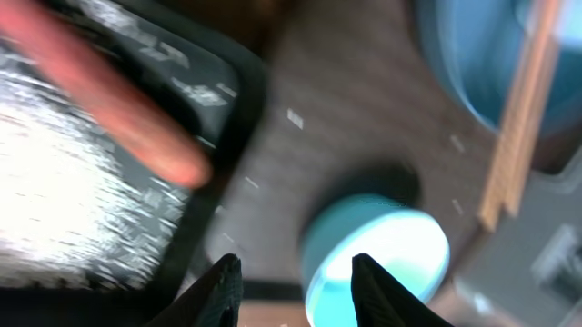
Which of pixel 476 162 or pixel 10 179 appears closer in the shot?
pixel 10 179

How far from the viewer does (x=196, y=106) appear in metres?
0.160

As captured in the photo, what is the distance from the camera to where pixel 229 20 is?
0.150 m

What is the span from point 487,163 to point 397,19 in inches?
7.08

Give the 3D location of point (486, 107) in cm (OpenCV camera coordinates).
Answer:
(13.7, -4.0, 20.9)

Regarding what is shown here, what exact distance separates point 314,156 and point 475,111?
102 mm

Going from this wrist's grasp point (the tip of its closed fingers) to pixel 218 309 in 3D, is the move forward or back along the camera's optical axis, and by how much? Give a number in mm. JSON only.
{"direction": "back", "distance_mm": 24}

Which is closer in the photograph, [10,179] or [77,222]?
[10,179]

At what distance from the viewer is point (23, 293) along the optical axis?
168 millimetres

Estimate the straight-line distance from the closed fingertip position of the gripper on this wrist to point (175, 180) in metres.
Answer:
0.085

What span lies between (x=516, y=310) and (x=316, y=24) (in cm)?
35.0

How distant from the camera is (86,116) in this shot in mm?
142

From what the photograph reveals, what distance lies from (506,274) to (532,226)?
5.9 centimetres

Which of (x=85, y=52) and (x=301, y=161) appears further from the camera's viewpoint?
(x=301, y=161)

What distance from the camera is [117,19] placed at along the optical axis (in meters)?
0.131

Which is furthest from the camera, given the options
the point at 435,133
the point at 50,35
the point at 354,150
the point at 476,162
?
the point at 476,162

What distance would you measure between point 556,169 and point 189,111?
0.363m

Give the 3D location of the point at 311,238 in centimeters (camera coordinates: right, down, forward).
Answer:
(1.4, 5.6, 22.4)

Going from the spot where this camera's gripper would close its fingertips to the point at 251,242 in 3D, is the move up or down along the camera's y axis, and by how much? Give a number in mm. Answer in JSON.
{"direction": "down", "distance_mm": 24}

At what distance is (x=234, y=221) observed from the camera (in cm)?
20.2

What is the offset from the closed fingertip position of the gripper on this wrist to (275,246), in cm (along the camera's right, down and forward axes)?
(-1.2, 2.9, 13.0)

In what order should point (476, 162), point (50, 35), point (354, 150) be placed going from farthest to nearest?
point (476, 162) > point (354, 150) > point (50, 35)

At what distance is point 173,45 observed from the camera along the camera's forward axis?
0.144 metres

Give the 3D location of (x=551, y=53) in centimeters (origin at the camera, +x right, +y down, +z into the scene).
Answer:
(16.2, -7.0, 18.3)

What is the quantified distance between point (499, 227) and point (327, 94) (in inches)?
11.22

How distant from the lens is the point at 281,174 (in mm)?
199

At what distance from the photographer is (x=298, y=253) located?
23.8cm
